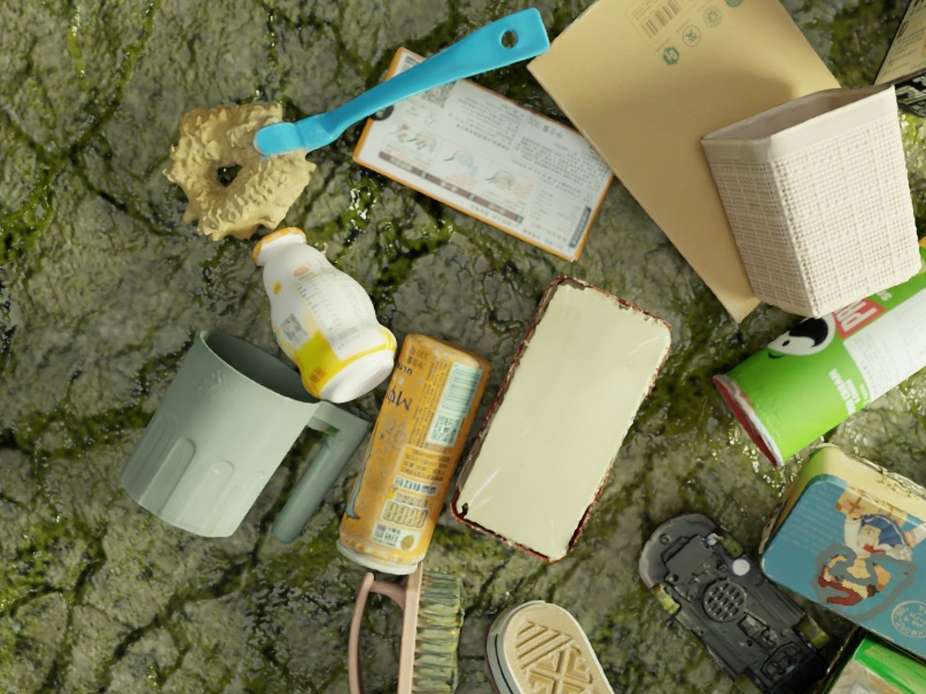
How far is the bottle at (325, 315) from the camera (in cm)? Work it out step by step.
Edges: (268, 233), (368, 391)
Real size parallel to the image plane ≈ 11.5 cm
Apparent size = √((368 − 268)² + (391 − 233)²) = 187 px
Focal length ≈ 1050 px
Distance from the camera = focal length × real size / apparent size = 1050 × 11.5 / 187 = 64.6 cm
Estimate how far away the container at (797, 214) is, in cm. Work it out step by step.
Edges: (789, 101), (859, 300)
Real size parallel to the image plane ≈ 12.5 cm
Apparent size = √((859 − 789)² + (300 − 101)²) = 211 px
Distance from the camera = focal length × real size / apparent size = 1050 × 12.5 / 211 = 62.2 cm
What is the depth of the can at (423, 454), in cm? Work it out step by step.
Edges: (450, 345), (370, 570)
Real size parallel to the image plane ≈ 15.2 cm
Apparent size = √((450 − 370)² + (570 − 345)²) = 239 px
Distance from the camera = focal length × real size / apparent size = 1050 × 15.2 / 239 = 66.8 cm
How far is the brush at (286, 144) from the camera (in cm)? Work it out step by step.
Edges: (168, 166), (544, 51)
Real size parallel to the image plane ≈ 23.1 cm
Apparent size = √((544 − 168)² + (166 − 51)²) = 393 px
Distance from the camera = focal length × real size / apparent size = 1050 × 23.1 / 393 = 61.7 cm
